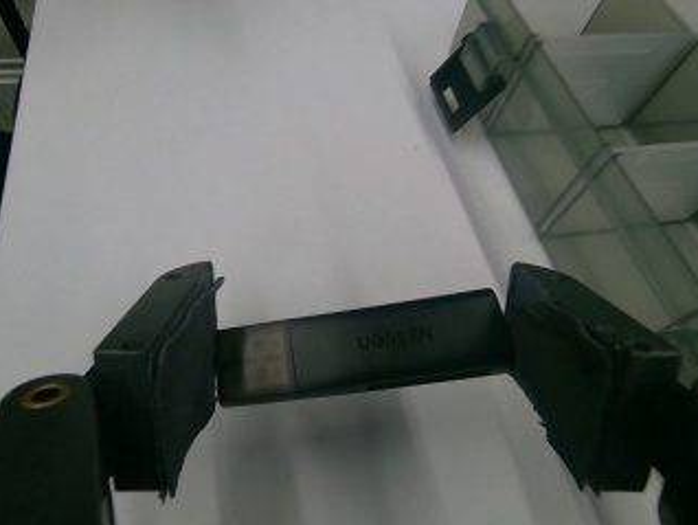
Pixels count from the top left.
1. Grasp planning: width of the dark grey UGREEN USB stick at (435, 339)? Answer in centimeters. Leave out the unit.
1.4
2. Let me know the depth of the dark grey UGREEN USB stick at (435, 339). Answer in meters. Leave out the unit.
0.085
